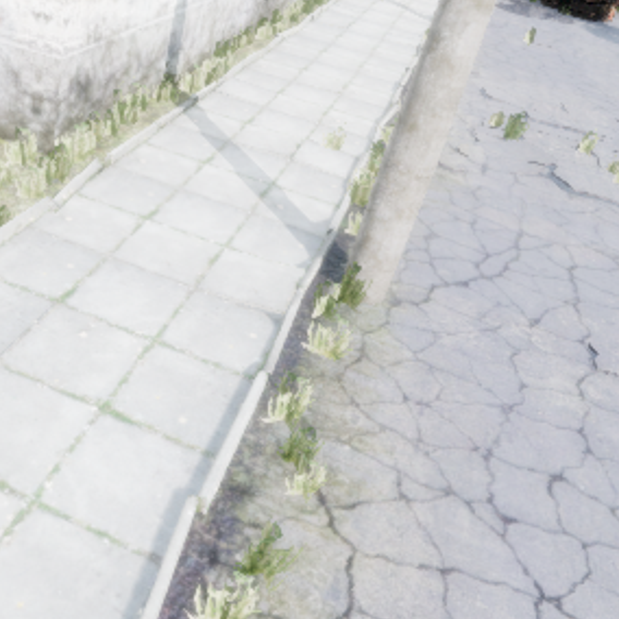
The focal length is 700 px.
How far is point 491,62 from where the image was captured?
19.3m

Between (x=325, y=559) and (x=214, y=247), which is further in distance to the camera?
(x=214, y=247)

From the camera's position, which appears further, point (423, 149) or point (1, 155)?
point (1, 155)

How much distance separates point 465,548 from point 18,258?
15.6ft

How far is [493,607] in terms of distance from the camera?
16.8ft

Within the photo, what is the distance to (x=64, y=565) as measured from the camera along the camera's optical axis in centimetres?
433

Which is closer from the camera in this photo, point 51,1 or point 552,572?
point 552,572

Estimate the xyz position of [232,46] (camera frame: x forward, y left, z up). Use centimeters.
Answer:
(1410, 165, 552)

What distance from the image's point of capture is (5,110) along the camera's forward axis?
8.43m

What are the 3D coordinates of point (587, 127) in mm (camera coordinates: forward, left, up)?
(15750, -5764, 3951)

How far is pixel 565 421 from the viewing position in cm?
702

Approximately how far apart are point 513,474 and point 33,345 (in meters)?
4.14

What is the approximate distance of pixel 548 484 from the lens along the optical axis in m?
6.25

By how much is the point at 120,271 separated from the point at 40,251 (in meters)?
0.87

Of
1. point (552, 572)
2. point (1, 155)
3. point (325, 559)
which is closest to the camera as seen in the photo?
point (325, 559)

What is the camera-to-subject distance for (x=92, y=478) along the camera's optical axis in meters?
4.90

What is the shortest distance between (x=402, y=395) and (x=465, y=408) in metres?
0.58

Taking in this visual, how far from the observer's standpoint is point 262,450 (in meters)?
5.61

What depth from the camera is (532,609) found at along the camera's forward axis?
520 cm

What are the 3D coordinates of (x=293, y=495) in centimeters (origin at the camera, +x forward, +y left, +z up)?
(534, 16, -135)

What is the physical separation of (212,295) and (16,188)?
2.86 metres

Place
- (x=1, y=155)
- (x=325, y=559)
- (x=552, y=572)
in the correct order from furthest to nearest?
(x=1, y=155) → (x=552, y=572) → (x=325, y=559)

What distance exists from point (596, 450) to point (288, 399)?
9.43ft
